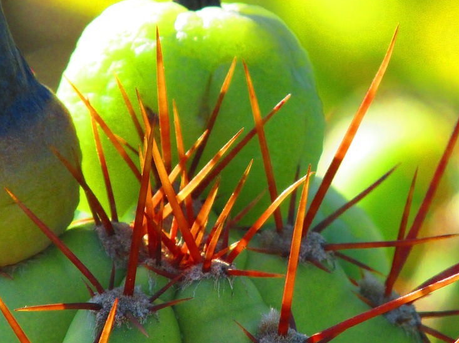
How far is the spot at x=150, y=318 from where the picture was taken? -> approximately 14.7 cm
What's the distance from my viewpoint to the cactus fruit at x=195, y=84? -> approximately 16.8 cm
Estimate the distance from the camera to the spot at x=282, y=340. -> approximately 14.8 cm
